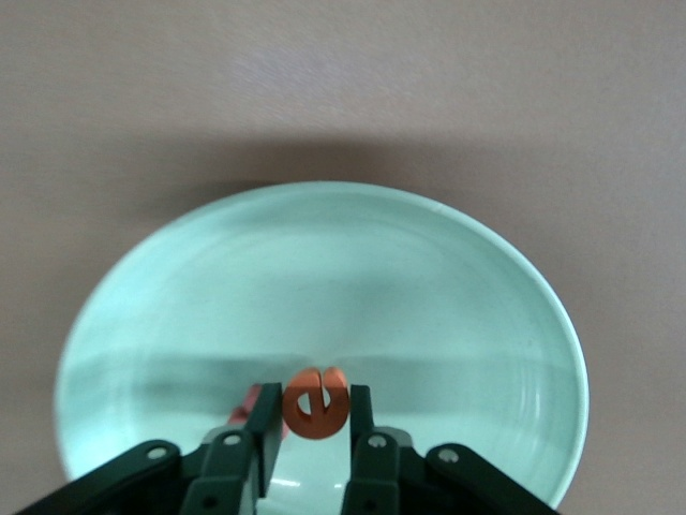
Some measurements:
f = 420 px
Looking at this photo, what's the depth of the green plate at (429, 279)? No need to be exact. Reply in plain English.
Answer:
161 millimeters.
